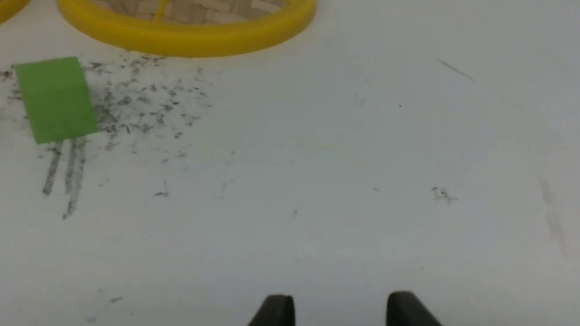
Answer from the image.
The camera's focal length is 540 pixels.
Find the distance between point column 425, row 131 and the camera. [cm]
Looks like 36.6 cm.
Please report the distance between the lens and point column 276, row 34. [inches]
About 17.1 in from the camera.
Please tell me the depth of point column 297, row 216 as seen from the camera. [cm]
Roughly 29.4 cm.
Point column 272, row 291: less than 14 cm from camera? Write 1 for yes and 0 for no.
0
